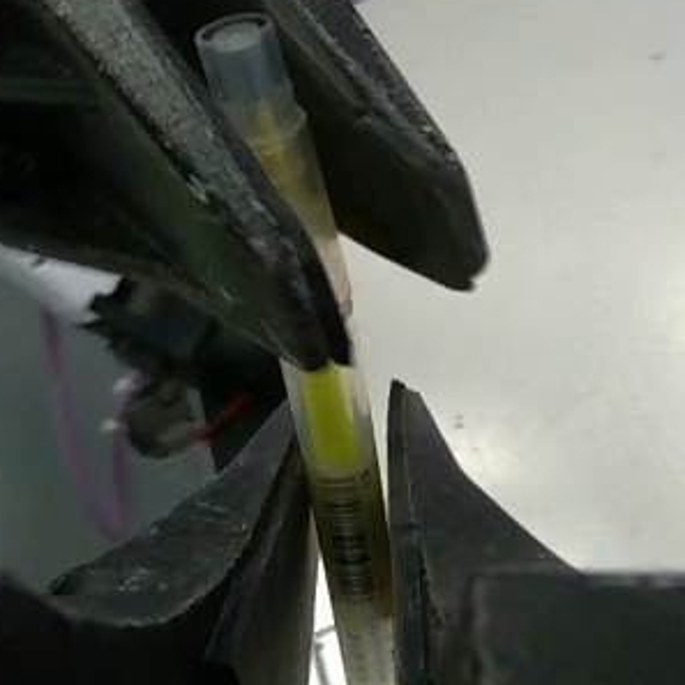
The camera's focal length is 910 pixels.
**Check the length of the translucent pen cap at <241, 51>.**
12 millimeters.

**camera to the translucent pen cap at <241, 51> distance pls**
85 millimeters.

